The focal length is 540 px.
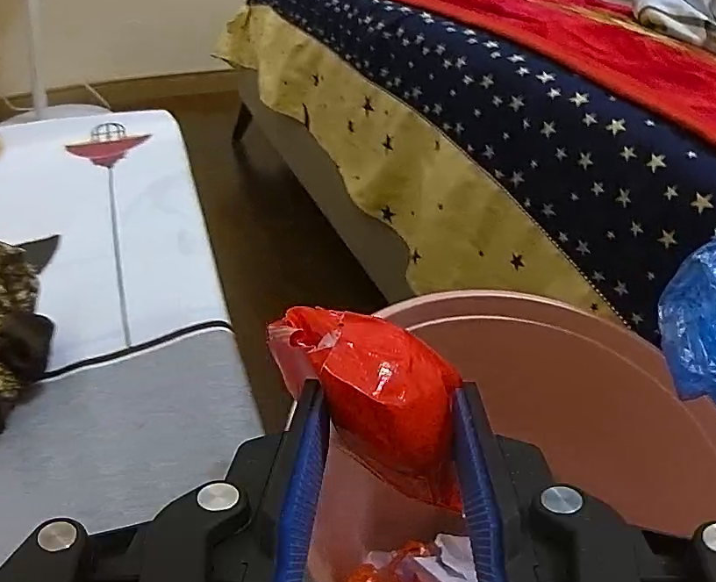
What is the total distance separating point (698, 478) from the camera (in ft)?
0.857

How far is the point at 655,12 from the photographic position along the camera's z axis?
72.9 cm

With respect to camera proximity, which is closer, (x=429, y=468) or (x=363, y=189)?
(x=429, y=468)

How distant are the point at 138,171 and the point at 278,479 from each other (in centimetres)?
36.9

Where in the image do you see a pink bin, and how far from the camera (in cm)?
(683, 435), 27.7 cm

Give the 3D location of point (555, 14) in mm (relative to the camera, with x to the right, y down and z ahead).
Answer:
(198, -279, 469)

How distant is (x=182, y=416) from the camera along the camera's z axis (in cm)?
22.7

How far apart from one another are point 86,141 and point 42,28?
1.110m

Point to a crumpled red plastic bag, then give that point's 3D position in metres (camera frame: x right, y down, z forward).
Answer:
(384,391), at (0.005, 0.020, 0.107)

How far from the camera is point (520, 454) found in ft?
0.291

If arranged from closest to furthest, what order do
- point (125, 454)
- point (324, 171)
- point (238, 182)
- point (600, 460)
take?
point (125, 454) → point (600, 460) → point (324, 171) → point (238, 182)

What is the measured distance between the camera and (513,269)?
40.4 centimetres

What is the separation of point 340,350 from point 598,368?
0.264 metres

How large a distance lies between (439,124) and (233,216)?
695 millimetres

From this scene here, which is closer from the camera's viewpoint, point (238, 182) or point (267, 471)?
point (267, 471)

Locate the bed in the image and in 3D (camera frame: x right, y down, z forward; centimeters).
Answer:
(569, 128), at (14.1, -10.9, 33.2)

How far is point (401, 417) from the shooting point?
105 mm

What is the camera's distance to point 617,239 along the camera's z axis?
12.21 inches

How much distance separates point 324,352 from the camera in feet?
0.376

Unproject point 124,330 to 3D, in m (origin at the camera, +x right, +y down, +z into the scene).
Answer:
(-0.122, 0.022, 0.264)
